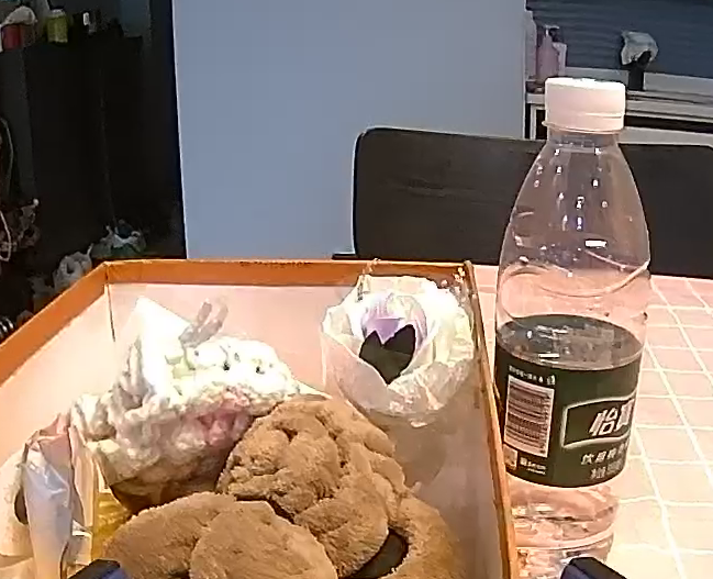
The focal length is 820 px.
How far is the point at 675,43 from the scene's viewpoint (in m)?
2.352

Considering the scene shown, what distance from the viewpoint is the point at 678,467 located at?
45.8 centimetres

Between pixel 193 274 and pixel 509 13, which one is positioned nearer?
pixel 193 274

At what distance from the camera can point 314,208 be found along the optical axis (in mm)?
2138

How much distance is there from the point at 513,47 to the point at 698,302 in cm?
135.5

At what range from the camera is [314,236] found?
216.2cm

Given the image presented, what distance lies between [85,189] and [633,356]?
3190mm

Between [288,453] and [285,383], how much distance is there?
2.06 inches

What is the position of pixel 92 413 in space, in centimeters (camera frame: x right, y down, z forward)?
(-10.2, 4.7, 30.4)

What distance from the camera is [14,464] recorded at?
0.293m

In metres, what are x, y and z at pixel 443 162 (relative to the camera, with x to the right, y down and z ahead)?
(0.092, -0.136, 0.865)

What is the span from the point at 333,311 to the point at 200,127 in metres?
1.869

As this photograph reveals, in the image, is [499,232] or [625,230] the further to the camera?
[499,232]

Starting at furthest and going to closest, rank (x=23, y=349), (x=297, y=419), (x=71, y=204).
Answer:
1. (x=71, y=204)
2. (x=23, y=349)
3. (x=297, y=419)

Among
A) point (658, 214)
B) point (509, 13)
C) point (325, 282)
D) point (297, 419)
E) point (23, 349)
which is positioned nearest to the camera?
point (297, 419)

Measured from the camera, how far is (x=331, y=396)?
12.73 inches

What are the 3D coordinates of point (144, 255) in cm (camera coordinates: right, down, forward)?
(-88.7, -15.2, 337.4)

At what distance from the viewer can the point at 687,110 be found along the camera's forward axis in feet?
6.475

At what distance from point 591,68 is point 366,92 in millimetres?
821

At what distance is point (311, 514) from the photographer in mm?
255

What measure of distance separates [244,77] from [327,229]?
453 mm

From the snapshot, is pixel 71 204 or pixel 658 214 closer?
pixel 658 214

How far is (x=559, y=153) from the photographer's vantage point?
0.299 meters
